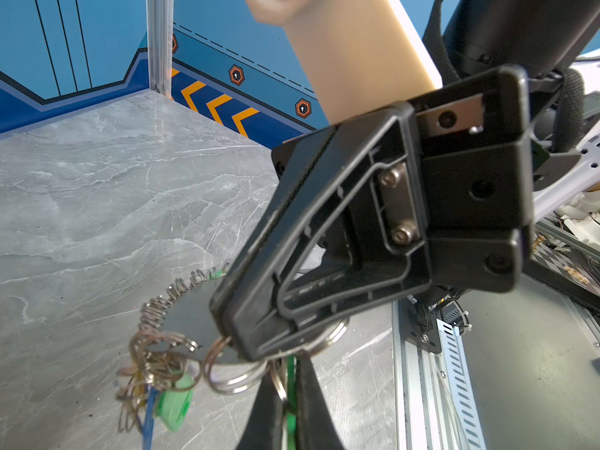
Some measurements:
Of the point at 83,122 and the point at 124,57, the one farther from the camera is the point at 124,57.
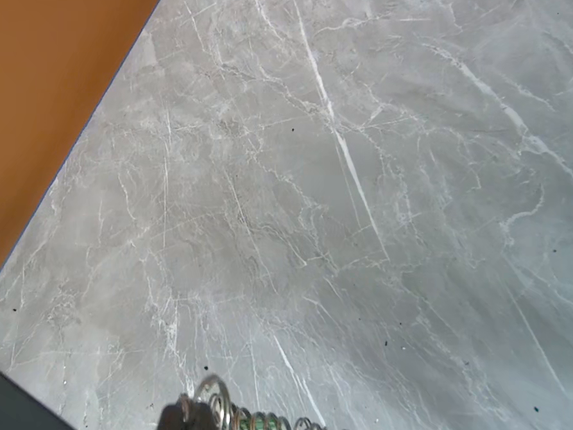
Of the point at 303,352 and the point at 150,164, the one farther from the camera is the point at 150,164.
